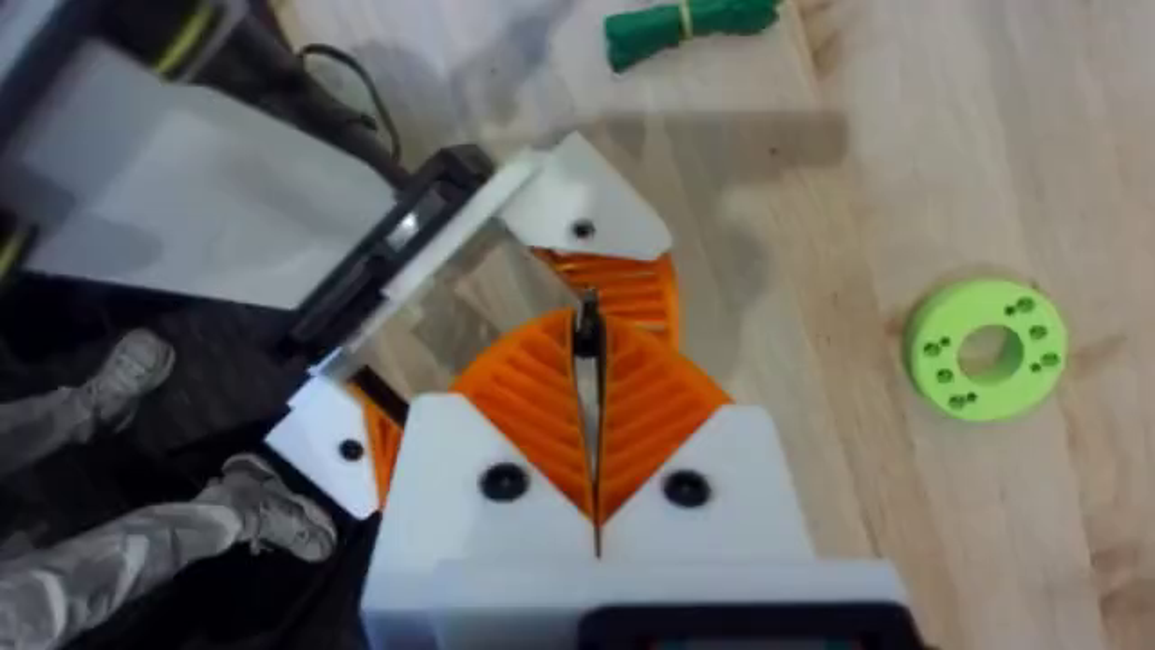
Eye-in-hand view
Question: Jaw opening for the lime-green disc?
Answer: 9.2 cm

